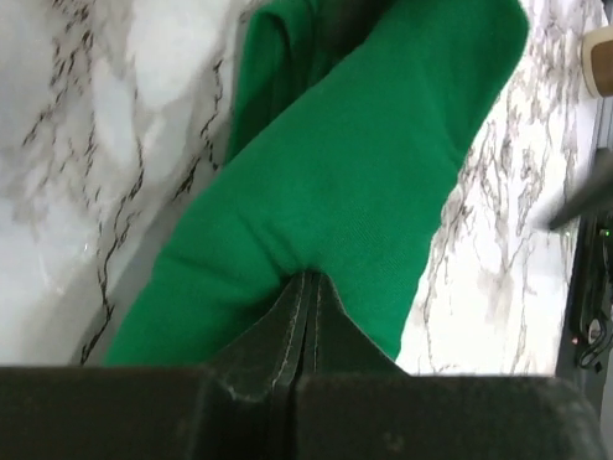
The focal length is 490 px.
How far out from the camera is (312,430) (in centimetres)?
3.2

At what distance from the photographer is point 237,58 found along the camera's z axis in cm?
16.9

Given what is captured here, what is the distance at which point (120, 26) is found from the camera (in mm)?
141

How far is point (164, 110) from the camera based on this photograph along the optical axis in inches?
5.92

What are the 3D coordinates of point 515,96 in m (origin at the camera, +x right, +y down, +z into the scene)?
(0.148, -0.095, 0.333)

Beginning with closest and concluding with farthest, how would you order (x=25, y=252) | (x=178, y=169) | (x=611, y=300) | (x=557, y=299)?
(x=25, y=252) < (x=178, y=169) < (x=557, y=299) < (x=611, y=300)

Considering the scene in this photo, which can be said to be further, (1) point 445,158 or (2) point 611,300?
(2) point 611,300

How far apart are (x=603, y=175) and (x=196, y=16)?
132 millimetres

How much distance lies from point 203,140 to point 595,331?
0.41 metres

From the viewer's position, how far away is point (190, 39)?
0.16 m

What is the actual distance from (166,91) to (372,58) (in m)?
0.06

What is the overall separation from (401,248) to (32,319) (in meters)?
0.10

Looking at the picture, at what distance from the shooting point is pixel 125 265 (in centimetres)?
14.1

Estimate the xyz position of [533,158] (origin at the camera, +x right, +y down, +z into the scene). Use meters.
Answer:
(0.169, -0.054, 0.351)

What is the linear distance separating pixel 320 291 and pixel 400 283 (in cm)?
3.4

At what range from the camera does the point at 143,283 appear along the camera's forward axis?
0.14 m

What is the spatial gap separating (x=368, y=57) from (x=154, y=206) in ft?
0.26

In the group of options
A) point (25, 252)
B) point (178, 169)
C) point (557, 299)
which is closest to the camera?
point (25, 252)

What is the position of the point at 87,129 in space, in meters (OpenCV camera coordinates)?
(-0.060, -0.027, 0.135)

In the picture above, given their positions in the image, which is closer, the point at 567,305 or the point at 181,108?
the point at 181,108

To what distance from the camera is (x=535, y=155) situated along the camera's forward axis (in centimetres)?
35.5

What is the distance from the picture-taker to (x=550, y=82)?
382 mm

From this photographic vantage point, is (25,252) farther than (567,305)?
No
